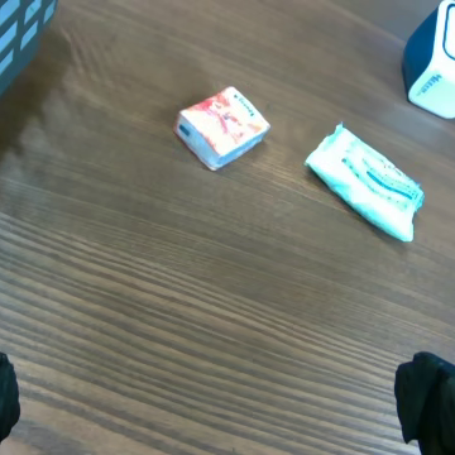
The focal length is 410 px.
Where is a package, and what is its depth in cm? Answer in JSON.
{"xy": [359, 175], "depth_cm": 38.6}
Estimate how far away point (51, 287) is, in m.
0.263
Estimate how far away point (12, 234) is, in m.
0.270
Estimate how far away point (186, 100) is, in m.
0.390
